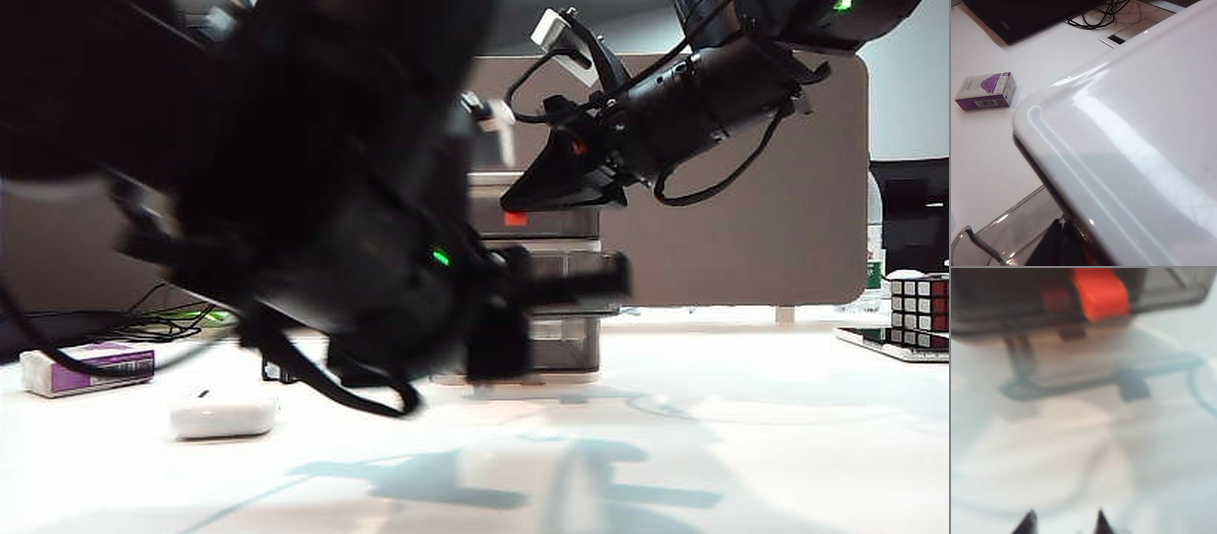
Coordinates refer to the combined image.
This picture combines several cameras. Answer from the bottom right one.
Q1. Quick one: in the hand's frame, is the drawer seen at <1071, 272> up or down from the tool line, and how far?
A1. 5.1cm up

Q2. Checking: how far is the drawer seen at <1071, 272> from my camera right now?
A2. 14.3cm

